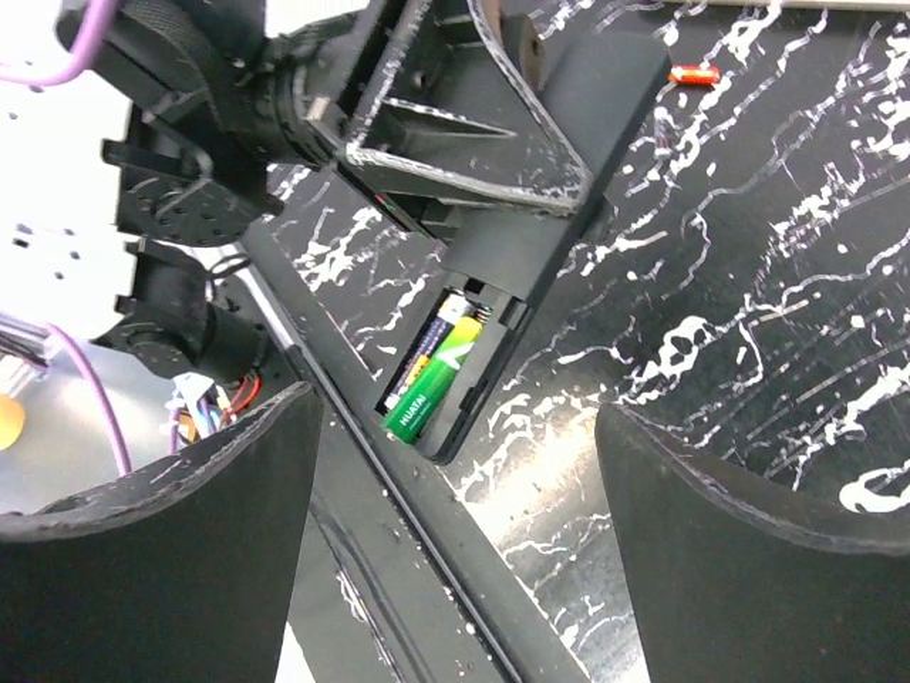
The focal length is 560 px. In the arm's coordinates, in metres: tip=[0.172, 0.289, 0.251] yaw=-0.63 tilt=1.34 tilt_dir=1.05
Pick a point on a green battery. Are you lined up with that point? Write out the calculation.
Green battery: at (421, 399)
Going straight down, the gripper lands at: (629, 527)
Offset right in the image ≈ -0.014 m
Offset up in the image ≈ 0.011 m
Image right, in the arm's axes = (cos(yaw), sin(yaw)) = (cos(-0.63), sin(-0.63)) = (0.808, -0.589)
Image up, in the arm's axes = (-sin(yaw), cos(yaw)) = (0.589, 0.808)
Move = offset right × image right + offset up × image up = -0.014 × (0.808, -0.589) + 0.011 × (0.589, 0.808) = (-0.005, 0.017) m
Target = tip + move = (0.172, 0.289) + (-0.005, 0.017) = (0.167, 0.306) m
Length of the move = √((-0.005)² + 0.017²) = 0.018 m
Lined up (within 0.02 m)? 0.018 < 0.02, so yes
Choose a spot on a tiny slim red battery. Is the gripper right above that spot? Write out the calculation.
Tiny slim red battery: at (700, 77)
Going straight down, the gripper lands at: (629, 527)
Offset right in the image ≈ 0.101 m
Offset up in the image ≈ 0.315 m
Image right, in the arm's axes = (cos(yaw), sin(yaw)) = (cos(-0.63), sin(-0.63)) = (0.808, -0.589)
Image up, in the arm's axes = (-sin(yaw), cos(yaw)) = (0.589, 0.808)
Move = offset right × image right + offset up × image up = 0.101 × (0.808, -0.589) + 0.315 × (0.589, 0.808) = (0.267, 0.195) m
Target = tip + move = (0.172, 0.289) + (0.267, 0.195) = (0.439, 0.484) m
Length of the move = √(0.267² + 0.195²) = 0.331 m
Lined up (within 0.02 m)? 0.331 ≥ 0.02, so no
